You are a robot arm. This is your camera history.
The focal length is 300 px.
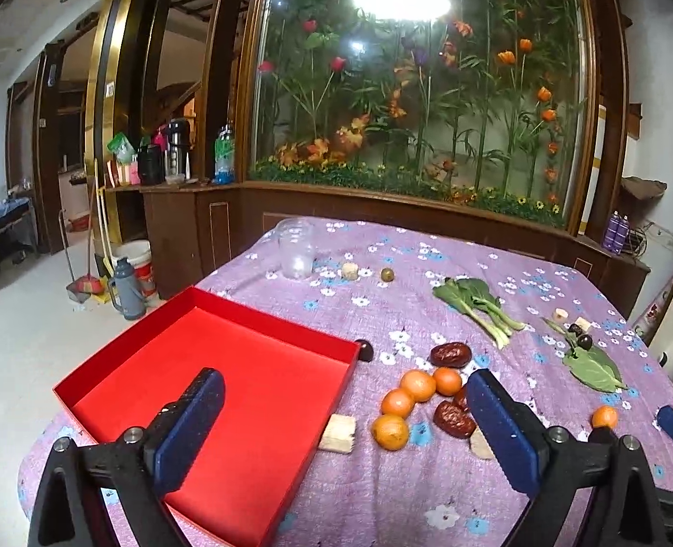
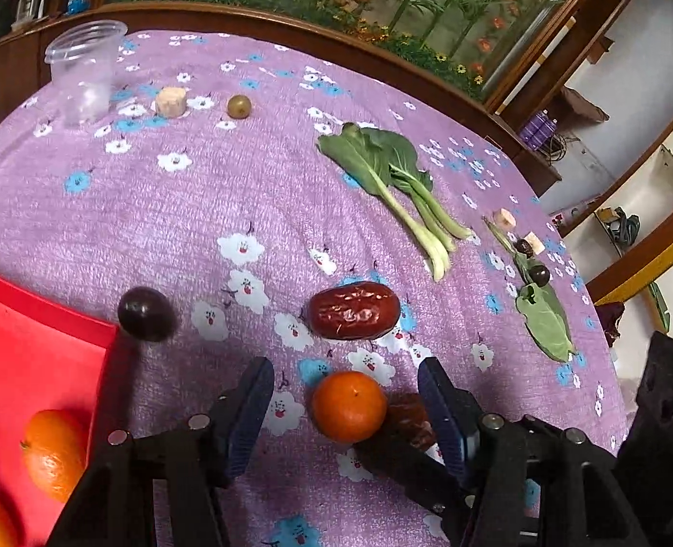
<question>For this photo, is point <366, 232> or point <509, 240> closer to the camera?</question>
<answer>Point <366, 232> is nearer.</answer>
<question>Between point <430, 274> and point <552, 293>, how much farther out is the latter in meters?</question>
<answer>Just about 0.090 m.</answer>
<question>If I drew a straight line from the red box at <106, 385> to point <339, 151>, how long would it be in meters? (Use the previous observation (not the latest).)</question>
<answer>My estimate is 1.356 m.</answer>
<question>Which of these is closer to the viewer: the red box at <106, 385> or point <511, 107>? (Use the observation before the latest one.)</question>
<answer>The red box at <106, 385>, it seems.</answer>
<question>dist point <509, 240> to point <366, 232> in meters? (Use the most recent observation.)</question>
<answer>0.227 m or so.</answer>
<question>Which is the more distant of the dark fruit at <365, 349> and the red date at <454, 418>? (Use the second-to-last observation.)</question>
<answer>I'd go with the dark fruit.</answer>
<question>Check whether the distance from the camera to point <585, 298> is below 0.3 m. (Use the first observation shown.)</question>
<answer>no</answer>
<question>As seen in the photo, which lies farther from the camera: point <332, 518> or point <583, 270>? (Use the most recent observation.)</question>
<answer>Point <583, 270> is farther.</answer>
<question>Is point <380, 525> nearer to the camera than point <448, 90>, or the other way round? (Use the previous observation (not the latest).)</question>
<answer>The nearer one is point <380, 525>.</answer>
